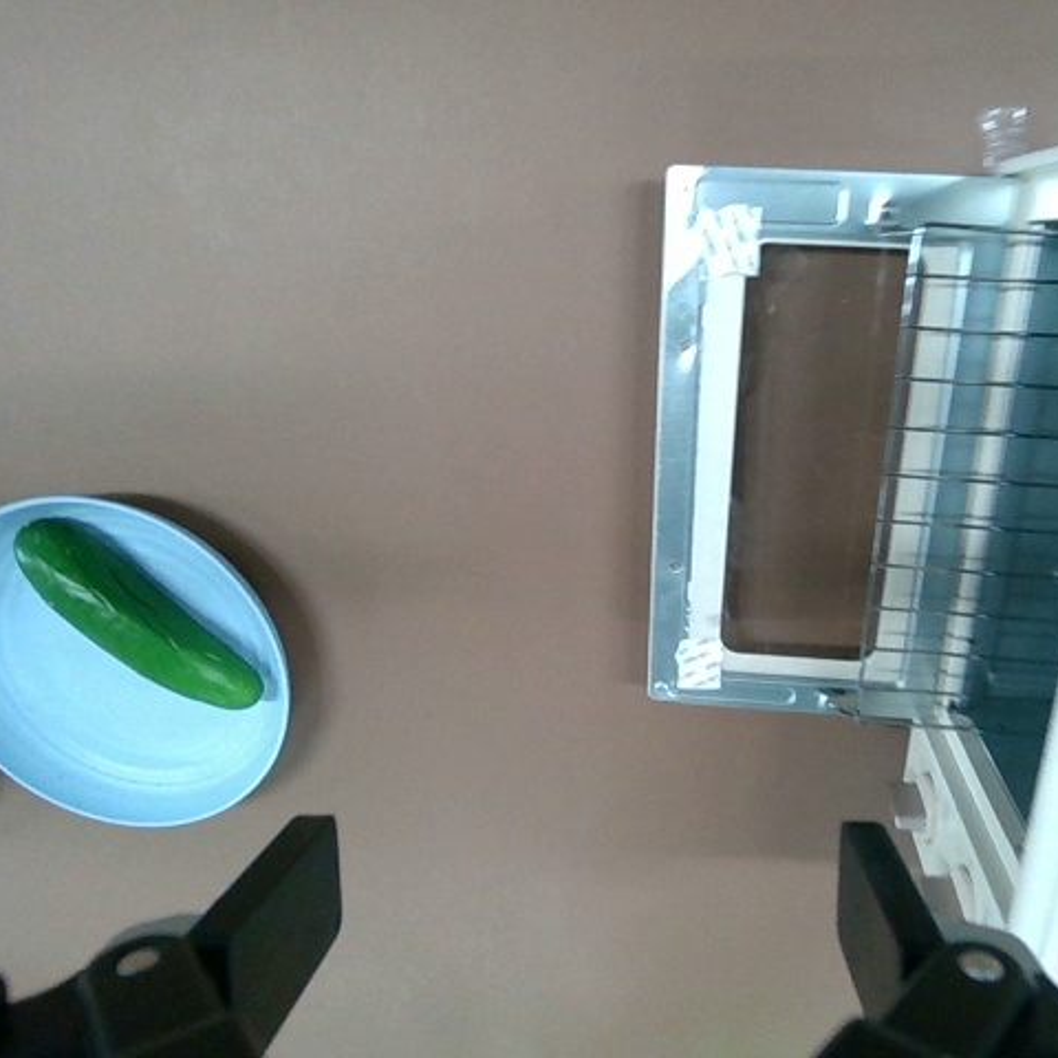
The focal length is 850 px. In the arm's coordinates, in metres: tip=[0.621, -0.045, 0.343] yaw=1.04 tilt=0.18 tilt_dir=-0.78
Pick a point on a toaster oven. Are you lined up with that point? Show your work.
Toaster oven: at (1008, 430)
Spot straight below the gripper: (667, 452)
Error right in the image ≈ 0.173 m
Error up in the image ≈ 0.011 m
Image right, in the arm's axes = (cos(yaw), sin(yaw)) = (cos(1.04), sin(1.04)) = (0.506, 0.862)
Image up, in the arm's axes = (-sin(yaw), cos(yaw)) = (-0.862, 0.506)
Move = error right × image right + error up × image up = 0.173 × (0.506, 0.862) + 0.011 × (-0.862, 0.506) = (0.078, 0.155) m
New position = tip + move = (0.621, -0.045) + (0.078, 0.155) = (0.699, 0.110) m
Length of the move = √(0.078² + 0.155²) = 0.174 m
Lined up (within 0.02 m)? 0.174 ≥ 0.02, so no
